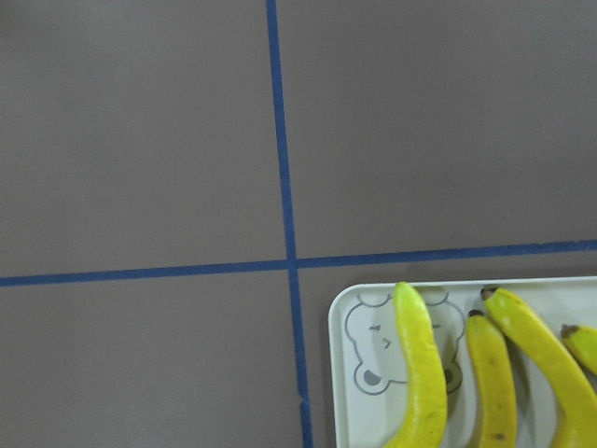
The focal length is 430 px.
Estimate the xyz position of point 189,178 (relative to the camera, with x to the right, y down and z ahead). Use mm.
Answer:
(-112, -49, 444)

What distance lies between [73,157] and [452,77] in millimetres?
394

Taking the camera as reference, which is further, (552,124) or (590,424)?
(552,124)

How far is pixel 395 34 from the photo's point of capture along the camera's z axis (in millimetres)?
420

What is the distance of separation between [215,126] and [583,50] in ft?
1.170

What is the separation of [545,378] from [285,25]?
1.383 feet

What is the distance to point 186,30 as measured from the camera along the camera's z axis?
0.445 metres

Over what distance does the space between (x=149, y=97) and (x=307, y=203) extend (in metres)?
0.198

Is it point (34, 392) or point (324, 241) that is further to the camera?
point (34, 392)

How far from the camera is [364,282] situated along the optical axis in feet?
1.388

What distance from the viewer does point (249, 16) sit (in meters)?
0.437

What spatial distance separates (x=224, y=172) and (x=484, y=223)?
0.846 ft

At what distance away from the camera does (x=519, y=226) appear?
0.407m

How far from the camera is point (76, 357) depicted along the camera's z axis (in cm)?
45.8

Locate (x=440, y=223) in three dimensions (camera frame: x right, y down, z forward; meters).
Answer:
(0.135, -0.003, 0.415)

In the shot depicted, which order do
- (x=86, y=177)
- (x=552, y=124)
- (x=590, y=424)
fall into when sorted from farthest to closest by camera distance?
(x=86, y=177) > (x=552, y=124) > (x=590, y=424)

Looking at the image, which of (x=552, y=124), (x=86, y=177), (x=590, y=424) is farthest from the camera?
(x=86, y=177)

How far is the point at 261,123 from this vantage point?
435 mm

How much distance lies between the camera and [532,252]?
406mm

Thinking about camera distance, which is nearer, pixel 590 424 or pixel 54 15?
pixel 590 424

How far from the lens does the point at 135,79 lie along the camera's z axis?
45.1 centimetres

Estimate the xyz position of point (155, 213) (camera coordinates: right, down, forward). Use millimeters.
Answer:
(-148, -14, 448)

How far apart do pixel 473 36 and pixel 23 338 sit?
0.554 metres
